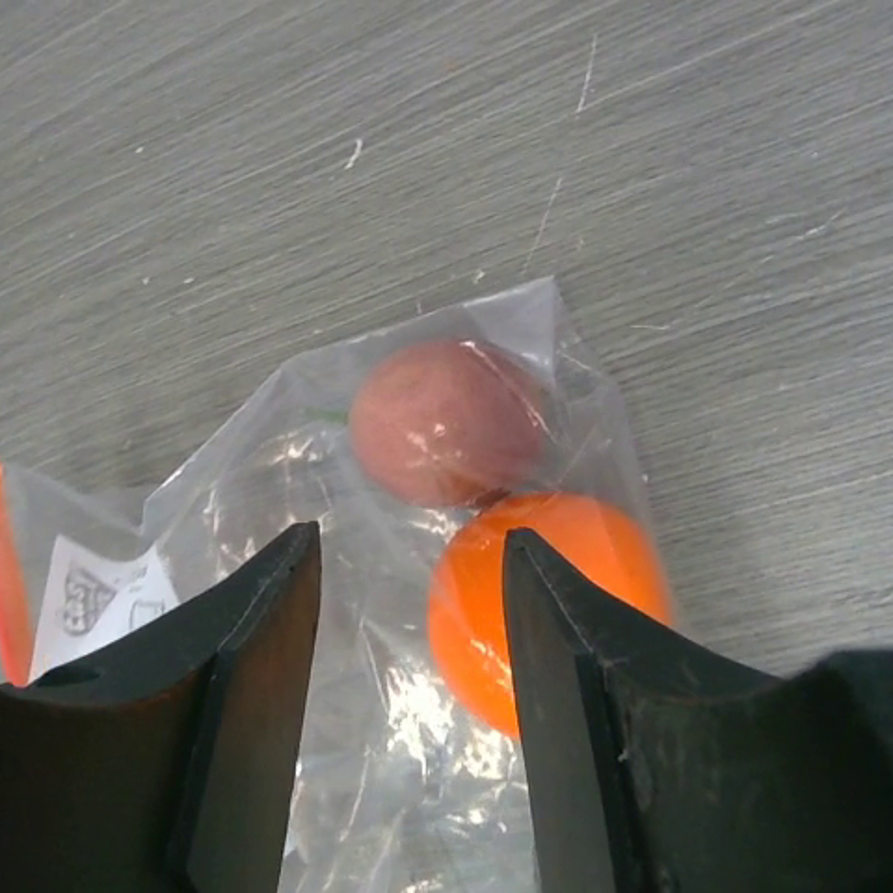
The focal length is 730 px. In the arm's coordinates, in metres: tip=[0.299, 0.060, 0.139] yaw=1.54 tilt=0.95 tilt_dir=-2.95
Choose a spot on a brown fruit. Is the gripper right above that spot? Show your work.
Brown fruit: pixel (449, 432)
Spot straight below the gripper: (487, 523)
Offset right in the picture ≈ -0.011 m
Offset up in the picture ≈ 0.027 m
Picture right, in the arm's axes = (cos(yaw), sin(yaw)) = (cos(1.54), sin(1.54)) = (0.031, 1.000)
Picture up, in the arm's axes = (-sin(yaw), cos(yaw)) = (-1.000, 0.031)
Move = offset right * picture right + offset up * picture up = -0.011 * (0.031, 1.000) + 0.027 * (-1.000, 0.031) = (-0.027, -0.010) m
Goal = tip + move = (0.299, 0.060) + (-0.027, -0.010) = (0.272, 0.050) m
Distance to move = sqrt((-0.027)^2 + (-0.010)^2) = 0.029 m
Lined up (within 0.02 m)? 0.029 >= 0.02, so no
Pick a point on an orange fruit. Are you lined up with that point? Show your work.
Orange fruit: pixel (598, 538)
Spot straight below the gripper: (487, 523)
Offset right in the picture ≈ 0.032 m
Offset up in the picture ≈ -0.004 m
Picture right, in the arm's axes = (cos(yaw), sin(yaw)) = (cos(1.54), sin(1.54)) = (0.031, 1.000)
Picture up, in the arm's axes = (-sin(yaw), cos(yaw)) = (-1.000, 0.031)
Move = offset right * picture right + offset up * picture up = 0.032 * (0.031, 1.000) + (-0.004) * (-1.000, 0.031) = (0.005, 0.032) m
Goal = tip + move = (0.299, 0.060) + (0.005, 0.032) = (0.304, 0.092) m
Distance to move = sqrt(0.005^2 + 0.032^2) = 0.032 m
Lined up (within 0.02 m)? 0.032 >= 0.02, so no
